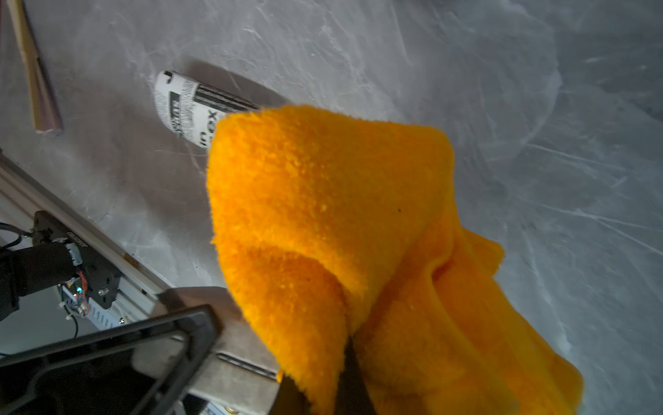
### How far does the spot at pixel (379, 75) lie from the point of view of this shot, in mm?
Maybe 213 millimetres.

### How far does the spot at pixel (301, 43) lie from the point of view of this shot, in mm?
Maybe 231 millimetres.

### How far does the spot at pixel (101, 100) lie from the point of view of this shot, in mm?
Maybe 327 millimetres.

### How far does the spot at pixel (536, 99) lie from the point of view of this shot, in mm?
Maybe 181 millimetres.

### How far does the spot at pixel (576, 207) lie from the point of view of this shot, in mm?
Maybe 183 millimetres.

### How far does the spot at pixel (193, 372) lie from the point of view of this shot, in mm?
Maybe 102 millimetres.

